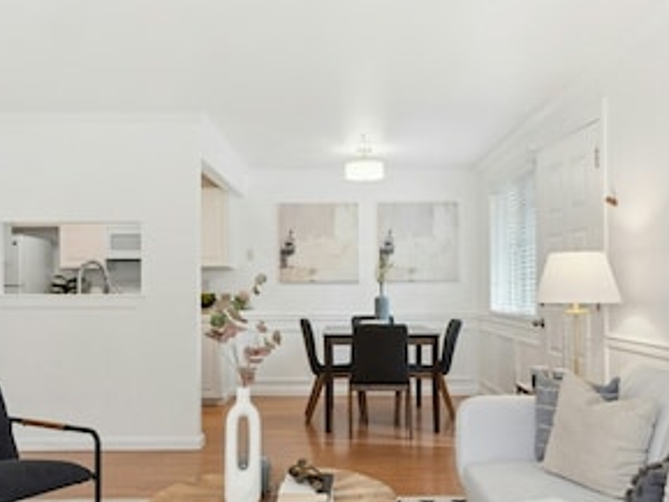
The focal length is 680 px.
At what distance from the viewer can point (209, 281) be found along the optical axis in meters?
7.59

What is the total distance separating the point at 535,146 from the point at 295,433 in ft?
9.64

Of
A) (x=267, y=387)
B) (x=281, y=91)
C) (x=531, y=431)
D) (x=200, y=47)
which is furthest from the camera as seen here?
(x=267, y=387)

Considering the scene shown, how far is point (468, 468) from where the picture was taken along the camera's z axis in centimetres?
277

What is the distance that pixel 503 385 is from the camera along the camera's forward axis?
20.2ft

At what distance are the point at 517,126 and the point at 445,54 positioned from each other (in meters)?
1.90

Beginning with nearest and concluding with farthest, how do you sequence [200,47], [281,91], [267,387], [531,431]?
[531,431] → [200,47] → [281,91] → [267,387]

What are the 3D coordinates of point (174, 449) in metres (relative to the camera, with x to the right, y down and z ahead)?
(-1.19, 1.49, 4.85)

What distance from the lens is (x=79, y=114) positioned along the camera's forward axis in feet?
16.5

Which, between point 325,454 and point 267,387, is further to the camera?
point 267,387

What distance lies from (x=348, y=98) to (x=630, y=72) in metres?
1.81

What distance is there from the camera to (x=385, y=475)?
13.7 feet

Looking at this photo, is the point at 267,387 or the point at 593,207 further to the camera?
the point at 267,387

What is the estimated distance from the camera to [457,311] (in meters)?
7.50

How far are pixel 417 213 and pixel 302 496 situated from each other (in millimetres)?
5743

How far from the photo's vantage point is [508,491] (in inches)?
93.7

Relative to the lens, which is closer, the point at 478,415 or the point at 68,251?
the point at 478,415

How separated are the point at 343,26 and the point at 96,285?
3.05m

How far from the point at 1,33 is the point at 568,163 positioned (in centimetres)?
338

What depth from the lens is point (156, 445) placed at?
4.87m

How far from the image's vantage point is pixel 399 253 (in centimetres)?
754

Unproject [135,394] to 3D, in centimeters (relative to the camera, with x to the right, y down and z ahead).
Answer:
(-149, 108, 491)

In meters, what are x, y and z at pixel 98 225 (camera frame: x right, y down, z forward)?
(-1.83, -0.18, 5.21)
